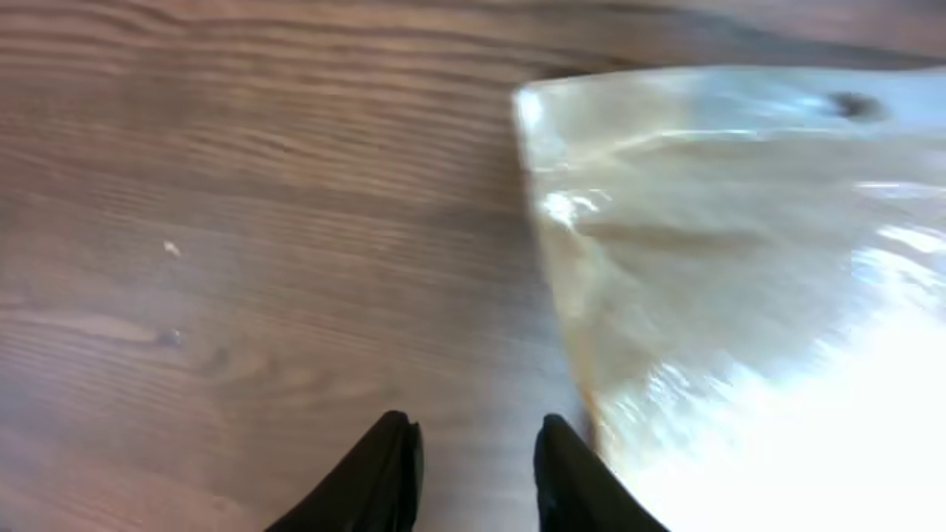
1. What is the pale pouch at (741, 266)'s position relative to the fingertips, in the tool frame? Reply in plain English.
The fingertips will meet the pale pouch at (741, 266) after a gripper-frame move of 9 centimeters to the right, 0 centimeters up and 7 centimeters forward.
